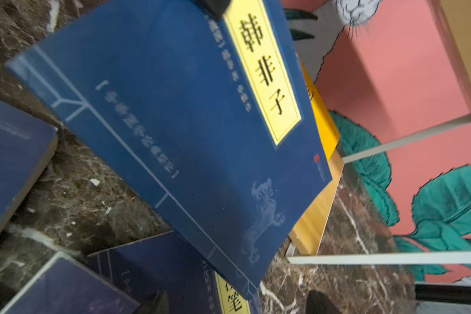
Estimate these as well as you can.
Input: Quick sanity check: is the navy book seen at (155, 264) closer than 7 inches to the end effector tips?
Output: Yes.
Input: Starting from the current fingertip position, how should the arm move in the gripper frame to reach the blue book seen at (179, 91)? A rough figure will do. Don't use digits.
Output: One inch left, three inches up, two inches forward.
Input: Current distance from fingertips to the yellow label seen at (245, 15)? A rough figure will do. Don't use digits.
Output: Five inches.
